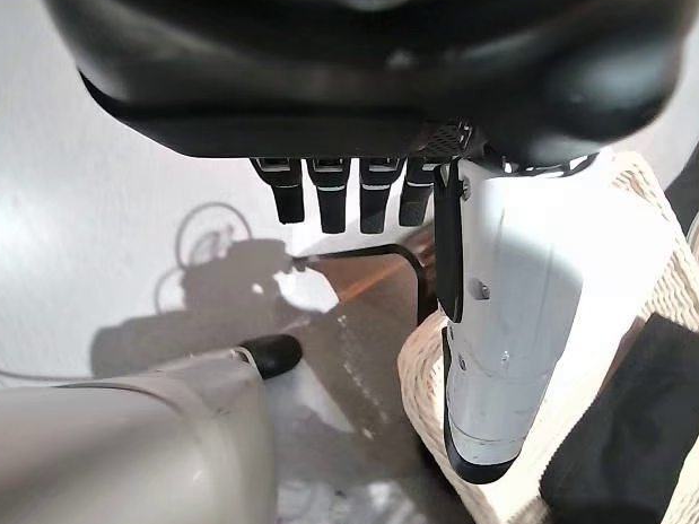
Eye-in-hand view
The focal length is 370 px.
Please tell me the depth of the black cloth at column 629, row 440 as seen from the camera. 35.9 centimetres
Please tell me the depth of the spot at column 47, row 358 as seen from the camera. 44.2 centimetres
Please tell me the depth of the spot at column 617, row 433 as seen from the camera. 36.2 centimetres
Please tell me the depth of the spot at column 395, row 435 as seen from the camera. 61.3 centimetres
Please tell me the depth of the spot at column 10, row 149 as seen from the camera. 44.6 centimetres
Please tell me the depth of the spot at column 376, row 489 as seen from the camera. 60.0 centimetres
